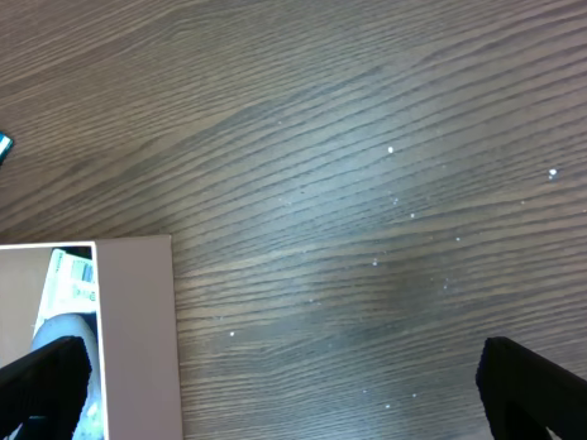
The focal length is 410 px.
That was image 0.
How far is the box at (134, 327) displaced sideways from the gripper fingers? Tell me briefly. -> Close to 0.100 m left.
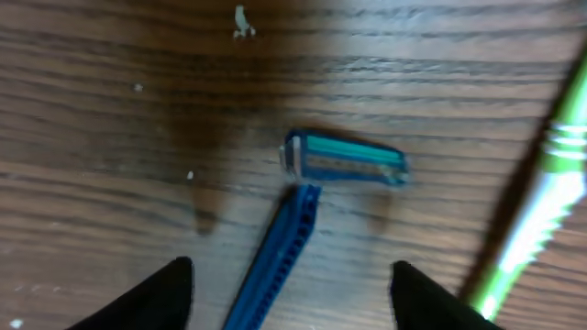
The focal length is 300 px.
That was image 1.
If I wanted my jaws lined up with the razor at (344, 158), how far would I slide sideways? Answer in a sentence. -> It's 0.016 m right.
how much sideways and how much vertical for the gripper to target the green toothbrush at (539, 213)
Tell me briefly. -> 0.079 m right and 0.017 m up in the gripper frame.
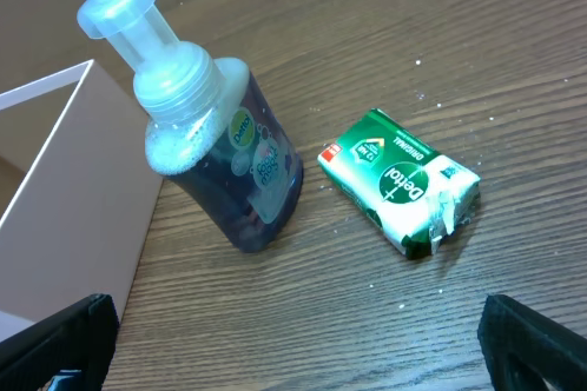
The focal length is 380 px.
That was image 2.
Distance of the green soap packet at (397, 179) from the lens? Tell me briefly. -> 0.214 m or so.
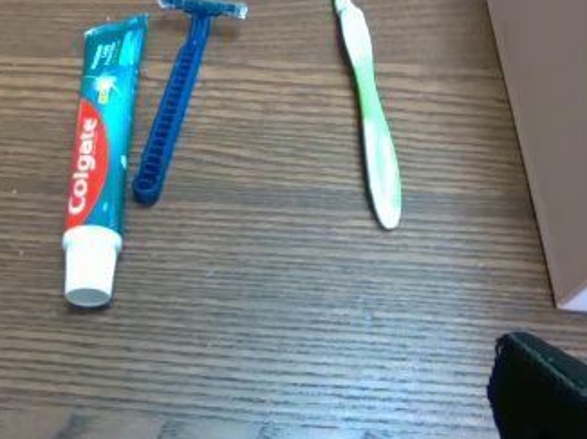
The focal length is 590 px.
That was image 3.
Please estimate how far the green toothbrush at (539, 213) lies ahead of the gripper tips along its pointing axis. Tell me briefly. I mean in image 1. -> Looks like 0.008 m.
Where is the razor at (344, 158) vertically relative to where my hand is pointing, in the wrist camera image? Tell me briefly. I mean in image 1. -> Estimate: 0.034 m up.
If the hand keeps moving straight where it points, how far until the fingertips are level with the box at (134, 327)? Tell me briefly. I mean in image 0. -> About 0.153 m.
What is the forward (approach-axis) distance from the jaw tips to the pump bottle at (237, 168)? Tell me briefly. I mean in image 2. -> 0.120 m in the pointing direction.
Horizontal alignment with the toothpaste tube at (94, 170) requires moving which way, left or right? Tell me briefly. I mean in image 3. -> Should be left.
